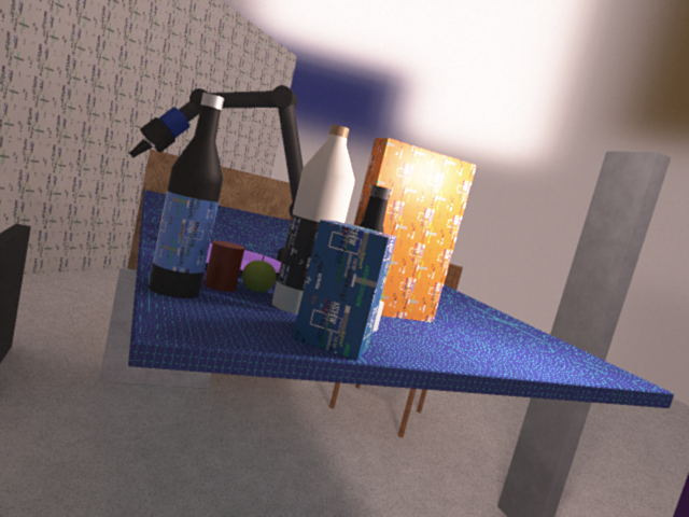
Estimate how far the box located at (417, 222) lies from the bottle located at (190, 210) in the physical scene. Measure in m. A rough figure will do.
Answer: 0.42 m
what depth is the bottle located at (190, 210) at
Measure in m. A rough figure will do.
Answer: 0.72 m
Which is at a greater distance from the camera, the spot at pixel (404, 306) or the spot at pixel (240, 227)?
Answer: The spot at pixel (240, 227)
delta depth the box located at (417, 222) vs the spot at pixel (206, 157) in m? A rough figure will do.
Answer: 0.21 m
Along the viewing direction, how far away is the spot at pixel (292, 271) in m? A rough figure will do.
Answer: 0.81 m
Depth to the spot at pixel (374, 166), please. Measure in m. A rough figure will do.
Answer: 0.90 m
